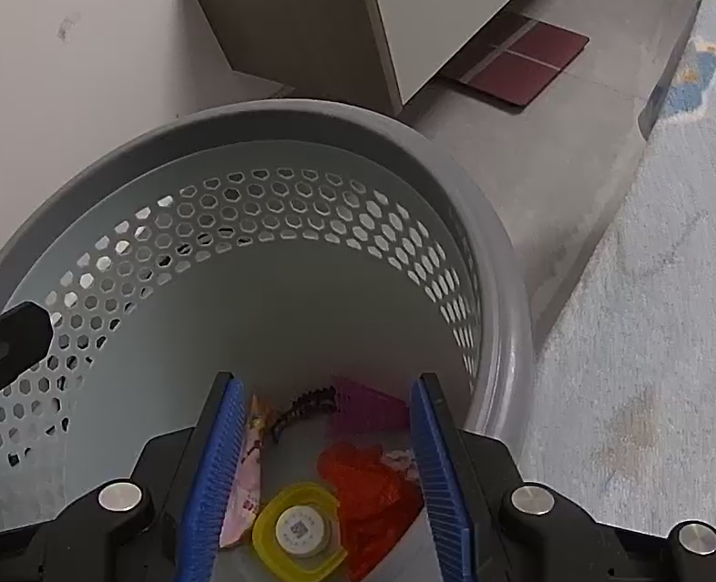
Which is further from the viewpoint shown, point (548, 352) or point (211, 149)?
point (211, 149)

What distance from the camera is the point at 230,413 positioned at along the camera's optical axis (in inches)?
4.16

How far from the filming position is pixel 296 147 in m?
0.264

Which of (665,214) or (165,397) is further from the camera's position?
(165,397)

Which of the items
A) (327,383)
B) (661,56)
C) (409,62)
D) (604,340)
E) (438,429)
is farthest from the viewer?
(661,56)

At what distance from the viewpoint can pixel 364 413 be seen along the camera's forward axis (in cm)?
41.7

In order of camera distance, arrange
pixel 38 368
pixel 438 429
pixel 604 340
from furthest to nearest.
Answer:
1. pixel 38 368
2. pixel 604 340
3. pixel 438 429

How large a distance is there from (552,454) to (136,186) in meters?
0.243

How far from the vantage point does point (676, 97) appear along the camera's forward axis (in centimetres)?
22.7

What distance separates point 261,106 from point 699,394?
0.224 metres

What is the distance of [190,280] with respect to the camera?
1.103ft

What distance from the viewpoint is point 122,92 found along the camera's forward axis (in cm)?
67.5

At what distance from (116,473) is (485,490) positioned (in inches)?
11.78

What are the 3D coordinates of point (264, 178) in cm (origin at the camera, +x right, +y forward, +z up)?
(-4.9, 28.7, 5.9)

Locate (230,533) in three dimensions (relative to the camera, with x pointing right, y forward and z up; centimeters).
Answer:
(-9.4, 38.8, -18.4)

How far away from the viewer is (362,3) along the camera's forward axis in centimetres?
52.1

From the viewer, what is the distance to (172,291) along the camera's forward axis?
13.20 inches

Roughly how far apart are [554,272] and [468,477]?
664 millimetres

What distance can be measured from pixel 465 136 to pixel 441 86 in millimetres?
139

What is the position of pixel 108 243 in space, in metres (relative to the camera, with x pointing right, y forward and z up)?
(-0.141, 0.294, 0.026)

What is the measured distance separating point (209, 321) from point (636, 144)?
0.722 metres

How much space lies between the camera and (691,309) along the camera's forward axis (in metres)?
0.173

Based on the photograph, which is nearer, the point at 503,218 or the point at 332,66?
the point at 332,66
